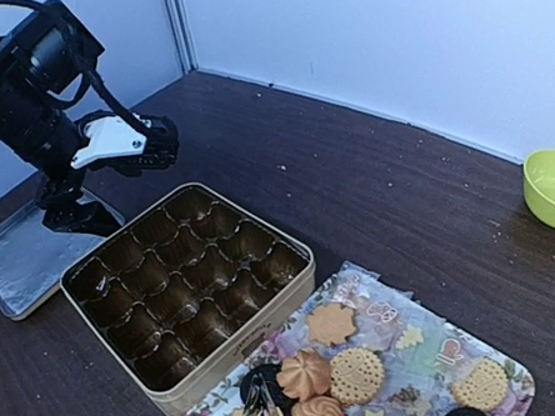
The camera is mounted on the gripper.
Operator: Please tell me the depth of the spot at [308, 201] as seen from the camera. Give it in millimetres. Answer in JSON.
Robot: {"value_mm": 494}
Operator: Which of these is closer to the viewer: the spot at [290, 29] or the spot at [396, 3]? Answer in JSON.
Robot: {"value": "spot at [396, 3]"}
Operator: Camera distance of the spot at [98, 279]? Give it in millimetres. Answer in JSON.
Robot: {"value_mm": 353}
Operator: Is the spot at [26, 266] less than 240 mm from the camera? Answer in JSON.
Robot: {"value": false}
